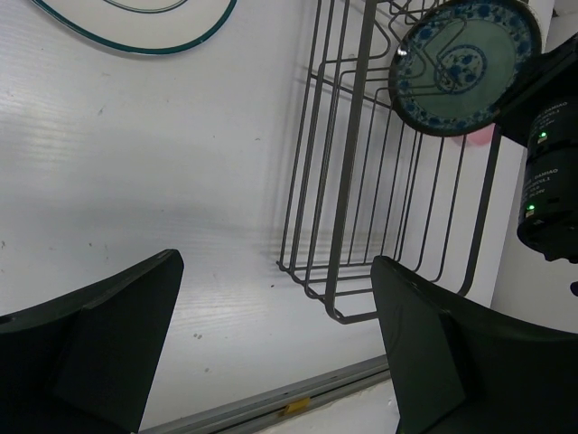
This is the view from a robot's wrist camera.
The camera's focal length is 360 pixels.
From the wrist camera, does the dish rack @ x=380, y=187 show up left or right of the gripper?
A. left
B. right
B.

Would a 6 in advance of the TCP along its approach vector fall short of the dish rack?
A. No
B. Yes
B.

